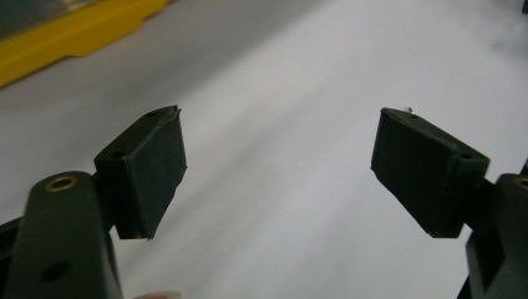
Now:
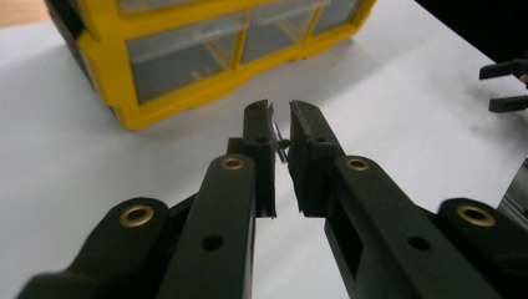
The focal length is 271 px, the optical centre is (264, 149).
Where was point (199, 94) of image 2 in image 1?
[74, 31]
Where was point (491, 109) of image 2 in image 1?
[524, 11]
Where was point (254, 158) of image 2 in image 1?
on the gripper
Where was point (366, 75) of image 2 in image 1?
out of view
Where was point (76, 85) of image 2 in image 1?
out of view
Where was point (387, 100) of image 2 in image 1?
[376, 17]
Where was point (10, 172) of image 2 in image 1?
out of view
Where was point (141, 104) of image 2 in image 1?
out of view
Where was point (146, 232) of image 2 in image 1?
on the gripper
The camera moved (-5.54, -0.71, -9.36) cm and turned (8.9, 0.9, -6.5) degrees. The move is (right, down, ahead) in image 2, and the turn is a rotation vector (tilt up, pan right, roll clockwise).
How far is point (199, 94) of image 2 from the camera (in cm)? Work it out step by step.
Match in image 1: (74, 31)
Lens distortion: small
Corrected for the turn = (74, 31) rotated by (-8.9, -0.9, 6.5) degrees = (91, 58)
Shift in x = 91 − 199 = -108 px
Pixels from centre = 91 − 264 = -173 px
Depth = (focal length × move right − pixels from centre × move ahead) / shift = (271 × (-5.54) − (-173) × (-9.36)) / (-108) = (-1501.34 − 1619.28) / (-108) = -3120.62 / (-108) = 28.9 cm
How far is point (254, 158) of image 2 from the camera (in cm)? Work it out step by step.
Match in image 1: it moves with the camera, so can't triangulate
Depth ≈ 9.0 cm
